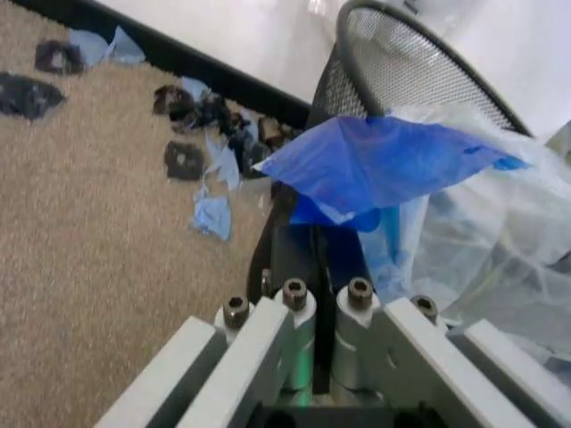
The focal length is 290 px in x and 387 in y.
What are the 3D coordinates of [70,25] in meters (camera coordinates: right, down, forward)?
(-0.347, -0.236, 0.466)

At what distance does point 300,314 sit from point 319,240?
2.9 centimetres

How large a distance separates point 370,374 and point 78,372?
1.003ft

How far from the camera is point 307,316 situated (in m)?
0.087

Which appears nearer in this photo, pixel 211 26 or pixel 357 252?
pixel 357 252

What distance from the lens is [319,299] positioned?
0.325 feet

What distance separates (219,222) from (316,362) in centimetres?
33.3

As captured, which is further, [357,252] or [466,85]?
[466,85]

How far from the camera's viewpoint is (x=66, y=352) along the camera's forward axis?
0.282m

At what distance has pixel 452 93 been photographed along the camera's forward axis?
32.5cm

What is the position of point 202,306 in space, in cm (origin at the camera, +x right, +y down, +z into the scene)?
(-9.9, 8.2, 35.8)

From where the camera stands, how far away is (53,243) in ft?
1.051

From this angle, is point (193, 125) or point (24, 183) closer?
point (24, 183)

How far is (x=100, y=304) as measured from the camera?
0.313 metres

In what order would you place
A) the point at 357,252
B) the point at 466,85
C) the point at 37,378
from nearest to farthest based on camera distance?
the point at 357,252 → the point at 37,378 → the point at 466,85

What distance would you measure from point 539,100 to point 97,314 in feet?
2.680

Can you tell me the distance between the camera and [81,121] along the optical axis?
40.5cm

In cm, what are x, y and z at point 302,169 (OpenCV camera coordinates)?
(0.8, -1.5, 11.9)

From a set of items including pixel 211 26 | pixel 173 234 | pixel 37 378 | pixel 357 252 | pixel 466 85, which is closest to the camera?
pixel 357 252

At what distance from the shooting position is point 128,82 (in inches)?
18.64

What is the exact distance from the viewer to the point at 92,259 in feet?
1.083

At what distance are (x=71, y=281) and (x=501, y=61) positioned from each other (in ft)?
2.389

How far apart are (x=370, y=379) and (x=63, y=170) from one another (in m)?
0.418
